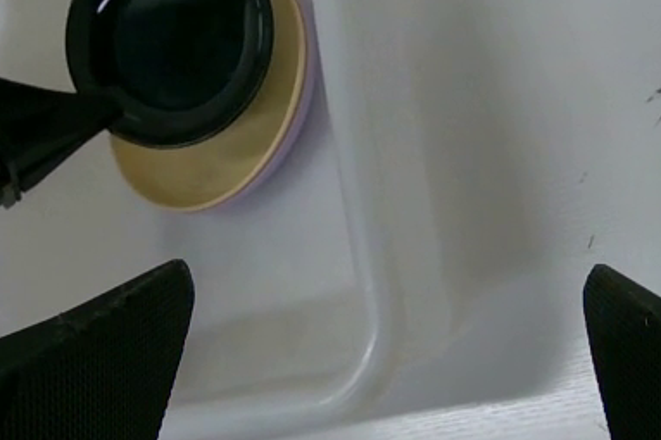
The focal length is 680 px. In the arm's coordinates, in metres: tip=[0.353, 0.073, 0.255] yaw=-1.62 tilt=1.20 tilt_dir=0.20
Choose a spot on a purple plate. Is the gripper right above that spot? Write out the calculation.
Purple plate: pixel (283, 150)
Where the gripper would land: (653, 330)
Offset right in the picture ≈ -0.228 m
Offset up in the picture ≈ 0.125 m
Picture right, in the arm's axes = (cos(yaw), sin(yaw)) = (cos(-1.62), sin(-1.62)) = (-0.049, -0.999)
Picture up, in the arm's axes = (-sin(yaw), cos(yaw)) = (0.999, -0.049)
Move = offset right * picture right + offset up * picture up = -0.228 * (-0.049, -0.999) + 0.125 * (0.999, -0.049) = (0.136, 0.222) m
Target = tip + move = (0.353, 0.073) + (0.136, 0.222) = (0.489, 0.295) m
Length of the move = sqrt(0.136^2 + 0.222^2) = 0.260 m
Lined up (within 0.02 m)? 0.260 >= 0.02, so no
